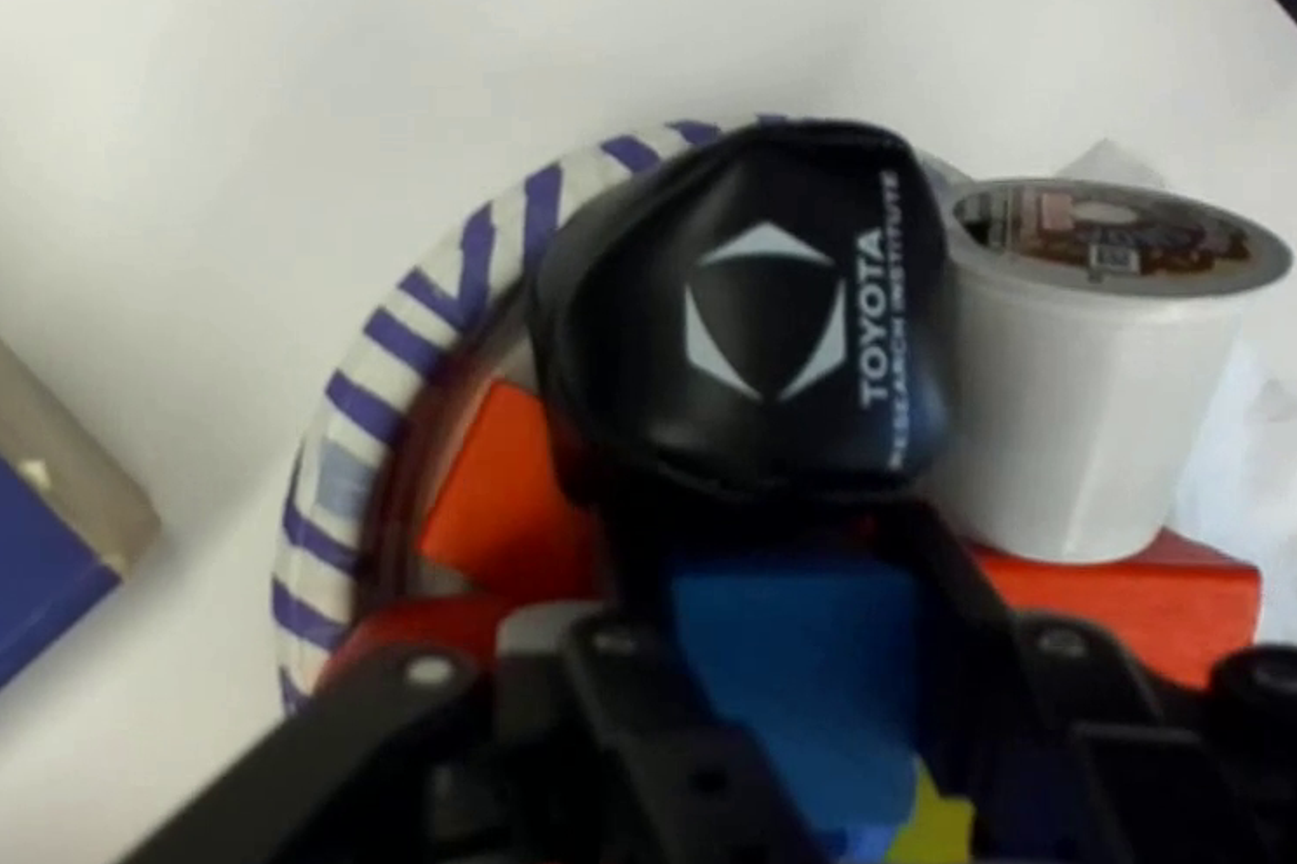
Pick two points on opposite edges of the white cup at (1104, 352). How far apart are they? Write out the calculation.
Physical span ~ 5.6 cm
Edge pixels: (1078, 563), (1125, 188)
Span in pixels = sqrt((1125 - 1078)**2 + (563 - 188)**2) = 378 px
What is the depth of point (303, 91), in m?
0.214
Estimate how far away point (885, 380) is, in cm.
14.6
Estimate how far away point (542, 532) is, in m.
0.174
